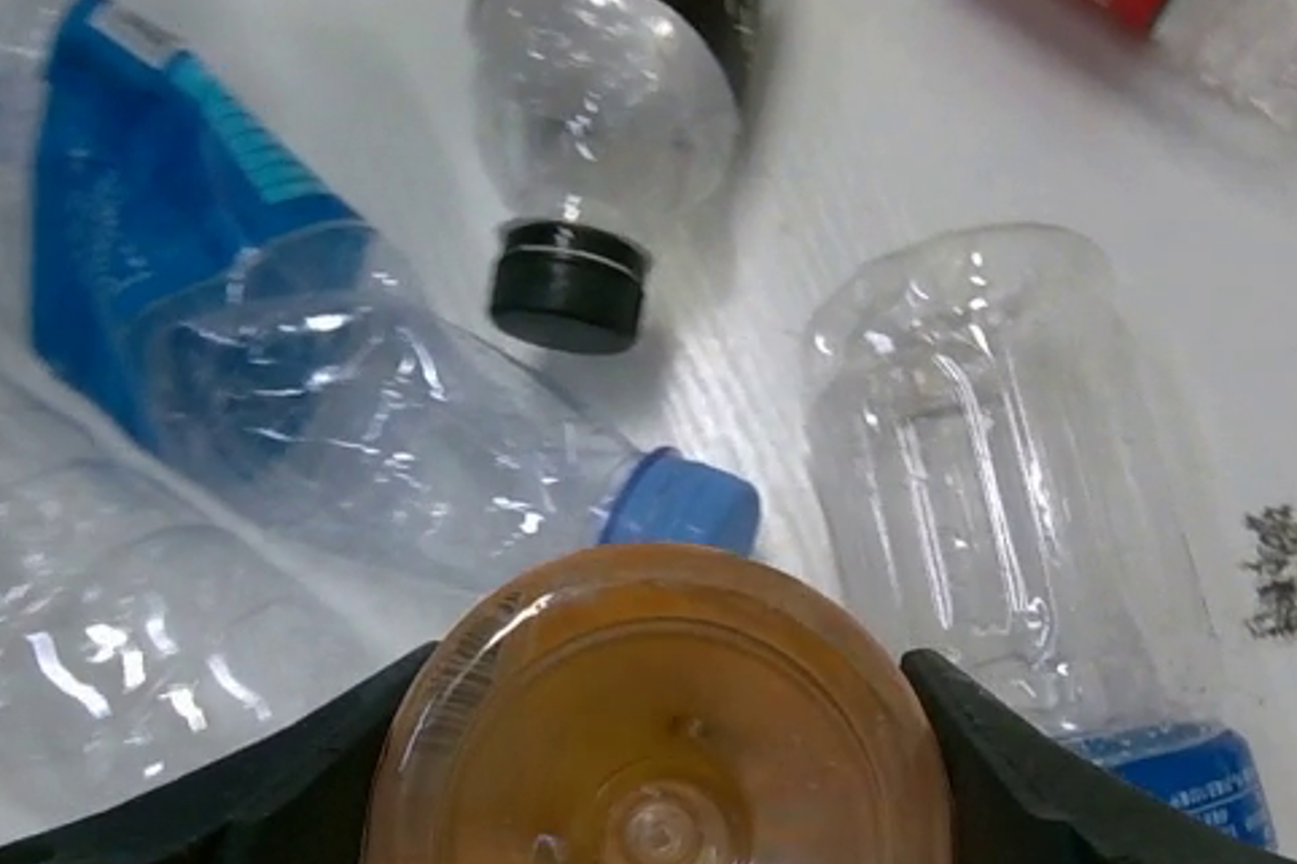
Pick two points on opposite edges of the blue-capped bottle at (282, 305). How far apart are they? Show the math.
True span ≈ 6.3 cm
Endpoints: (163, 458), (354, 214)
Span in pixels = √((354 − 163)² + (458 − 214)²) = 310 px
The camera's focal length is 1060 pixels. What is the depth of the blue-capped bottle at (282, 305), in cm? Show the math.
Depth = focal length × true span ÷ span in pixels = 1060 × 6.3 ÷ 310 = 21.5 cm
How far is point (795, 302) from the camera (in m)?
0.248
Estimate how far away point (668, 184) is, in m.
0.221
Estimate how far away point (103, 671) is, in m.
0.243
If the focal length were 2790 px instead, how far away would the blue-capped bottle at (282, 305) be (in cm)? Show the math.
Depth = focal length × true span ÷ span in pixels = 2790 × 6.3 ÷ 310 = 56.7 cm
